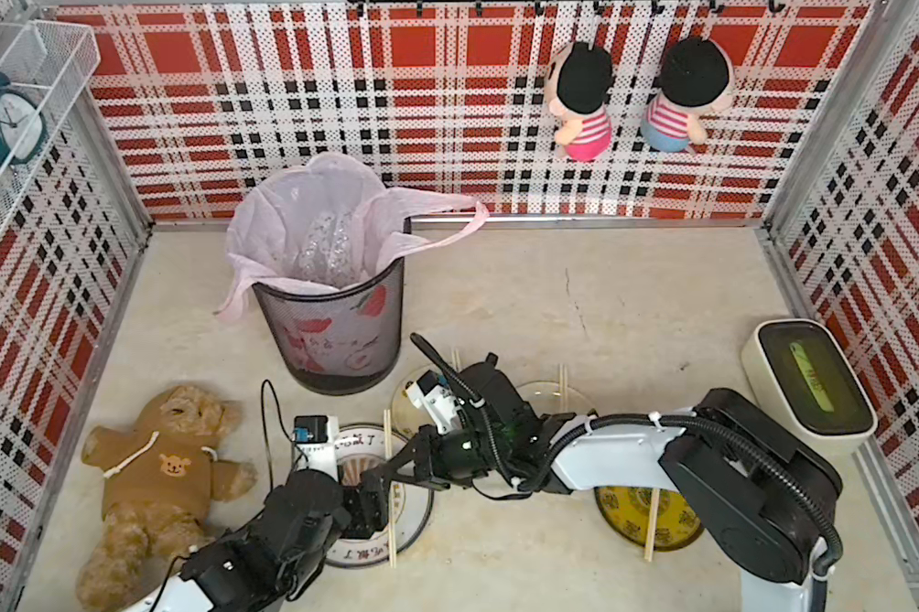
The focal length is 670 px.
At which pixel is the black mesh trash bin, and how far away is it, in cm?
(347, 340), 89.3 cm
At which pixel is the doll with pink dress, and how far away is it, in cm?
(580, 114), 99.1 cm
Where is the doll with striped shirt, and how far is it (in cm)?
(672, 122), 100.6 cm
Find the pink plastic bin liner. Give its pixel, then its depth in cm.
(321, 224), 98.2 cm
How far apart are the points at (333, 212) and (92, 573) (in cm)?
53.7
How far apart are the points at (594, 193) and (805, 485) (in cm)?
81.8
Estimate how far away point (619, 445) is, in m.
0.60
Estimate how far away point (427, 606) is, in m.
0.81
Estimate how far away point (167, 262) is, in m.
1.23
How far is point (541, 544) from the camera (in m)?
0.87
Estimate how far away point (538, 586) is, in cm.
84.1
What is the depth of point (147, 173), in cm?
118.5
